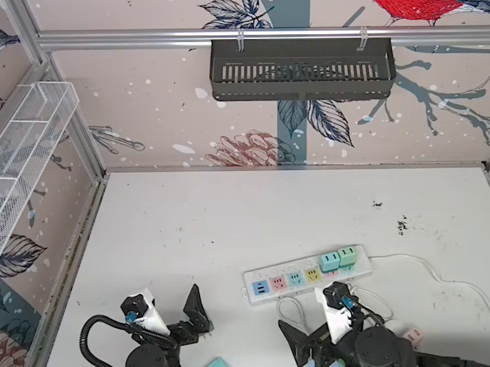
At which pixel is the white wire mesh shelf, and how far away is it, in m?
(3, 174), 0.795 m
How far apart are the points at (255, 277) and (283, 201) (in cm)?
26.6
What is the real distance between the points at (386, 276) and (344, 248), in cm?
13.1
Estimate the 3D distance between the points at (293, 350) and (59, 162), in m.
0.797
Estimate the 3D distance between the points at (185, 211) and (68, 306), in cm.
36.8
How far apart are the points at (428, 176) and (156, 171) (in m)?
0.818
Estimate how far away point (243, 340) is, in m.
0.899
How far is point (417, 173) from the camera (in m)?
1.257
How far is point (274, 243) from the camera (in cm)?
106.2
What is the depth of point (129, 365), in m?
0.605
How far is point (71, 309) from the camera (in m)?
0.966
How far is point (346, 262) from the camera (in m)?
0.967
